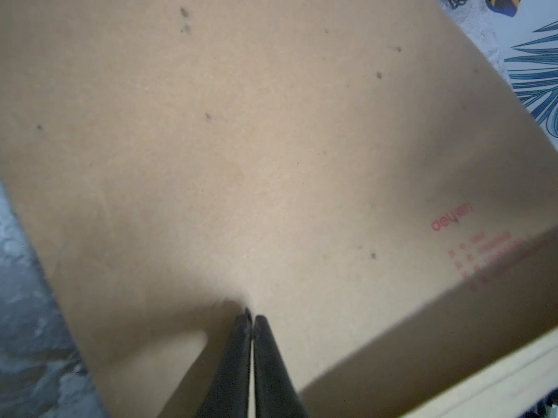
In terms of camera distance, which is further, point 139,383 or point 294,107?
point 294,107

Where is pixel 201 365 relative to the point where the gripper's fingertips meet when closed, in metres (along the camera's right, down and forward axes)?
(-0.016, 0.005, -0.016)

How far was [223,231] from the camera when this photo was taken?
8.5 centimetres

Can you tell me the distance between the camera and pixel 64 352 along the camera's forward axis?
6.2 centimetres

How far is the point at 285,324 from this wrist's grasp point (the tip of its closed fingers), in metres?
0.014

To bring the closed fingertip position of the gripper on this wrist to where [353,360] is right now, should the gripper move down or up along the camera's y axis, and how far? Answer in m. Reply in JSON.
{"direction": "down", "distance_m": 0.018}

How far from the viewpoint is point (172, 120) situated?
78 mm

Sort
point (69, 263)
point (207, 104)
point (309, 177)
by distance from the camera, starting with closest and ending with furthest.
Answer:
point (69, 263), point (207, 104), point (309, 177)

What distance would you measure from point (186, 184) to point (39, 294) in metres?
0.050

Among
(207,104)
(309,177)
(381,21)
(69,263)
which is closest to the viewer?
(69,263)

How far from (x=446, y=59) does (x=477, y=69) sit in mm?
28

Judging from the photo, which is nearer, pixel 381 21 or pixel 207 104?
pixel 207 104

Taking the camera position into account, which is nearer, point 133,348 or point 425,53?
point 133,348

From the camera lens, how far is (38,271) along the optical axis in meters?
0.059

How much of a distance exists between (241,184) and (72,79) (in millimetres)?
61

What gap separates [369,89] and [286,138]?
55 mm

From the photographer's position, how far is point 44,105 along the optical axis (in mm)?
60

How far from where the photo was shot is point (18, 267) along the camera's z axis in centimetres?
5.7

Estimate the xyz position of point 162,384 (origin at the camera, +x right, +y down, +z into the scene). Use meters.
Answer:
(-0.038, 0.053, 0.074)

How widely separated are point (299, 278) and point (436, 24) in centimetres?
16.0

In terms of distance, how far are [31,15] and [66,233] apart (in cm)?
6.1

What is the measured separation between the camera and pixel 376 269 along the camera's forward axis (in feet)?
0.393

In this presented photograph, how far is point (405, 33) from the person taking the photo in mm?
134

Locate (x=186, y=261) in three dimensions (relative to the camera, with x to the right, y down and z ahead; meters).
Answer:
(-0.032, 0.017, 0.078)

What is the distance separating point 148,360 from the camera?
2.82 inches

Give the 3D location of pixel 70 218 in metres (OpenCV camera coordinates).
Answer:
(-0.062, 0.003, 0.063)

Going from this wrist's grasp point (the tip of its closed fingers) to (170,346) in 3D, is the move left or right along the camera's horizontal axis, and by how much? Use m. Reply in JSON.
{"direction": "left", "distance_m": 0.024}
